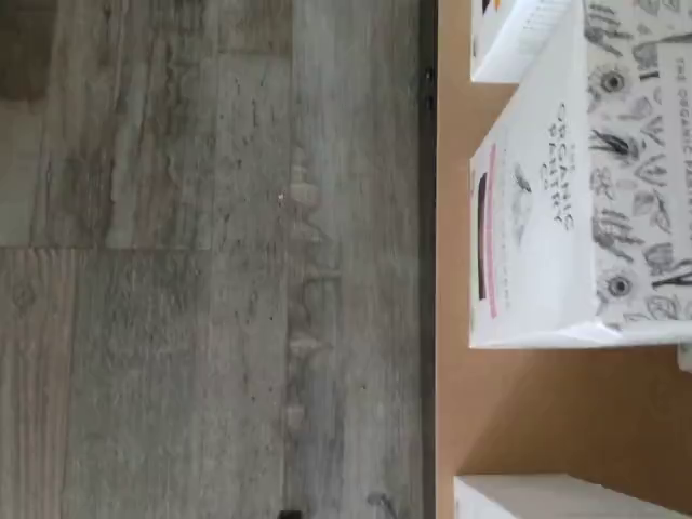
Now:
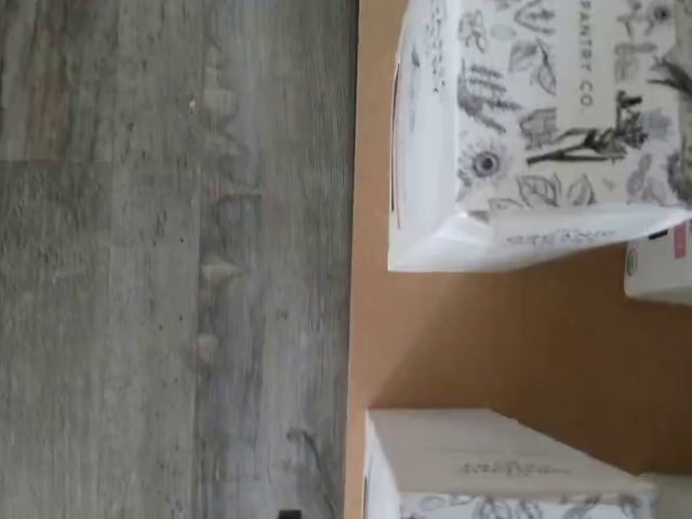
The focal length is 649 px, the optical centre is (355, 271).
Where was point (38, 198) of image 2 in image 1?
[144, 282]
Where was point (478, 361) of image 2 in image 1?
[553, 431]
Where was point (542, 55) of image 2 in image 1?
[658, 203]
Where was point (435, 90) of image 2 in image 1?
[557, 218]
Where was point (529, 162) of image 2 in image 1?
[654, 285]
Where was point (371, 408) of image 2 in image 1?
[458, 475]
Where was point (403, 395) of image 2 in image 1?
[487, 462]
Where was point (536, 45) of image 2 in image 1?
[654, 195]
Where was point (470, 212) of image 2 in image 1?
[608, 324]
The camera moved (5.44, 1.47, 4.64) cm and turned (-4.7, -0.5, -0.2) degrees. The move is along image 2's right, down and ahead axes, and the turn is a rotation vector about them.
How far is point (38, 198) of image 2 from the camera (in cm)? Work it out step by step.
In image 1: (144, 282)
Lens distortion: small
Corrected for the turn = (144, 282) rotated by (4.7, 0.5, 0.2) degrees = (150, 228)
Shift in x = 150 − 38 = 112 px
Pixels from centre = 150 − 355 = -205 px
Depth = (focal length × move right − pixels from centre × move ahead) ÷ shift = (649 × 5.44 − (-205) × 4.64) ÷ 112 = (3530.56 − (-951.2)) ÷ 112 = 4481.76 ÷ 112 = 40.0 cm
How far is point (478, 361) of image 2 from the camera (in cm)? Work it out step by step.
In image 1: (553, 431)
Lens distortion: small
Corrected for the turn = (553, 431) rotated by (4.7, 0.5, 0.2) degrees = (555, 377)
Shift in x = 555 − 478 = 77 px
Pixels from centre = 555 − 355 = 200 px
Depth = (focal length × move right − pixels from centre × move ahead) ÷ shift = (649 × 5.44 − 200 × 4.64) ÷ 77 = (3530.56 − 928) ÷ 77 = 2602.56 ÷ 77 = 33.8 cm
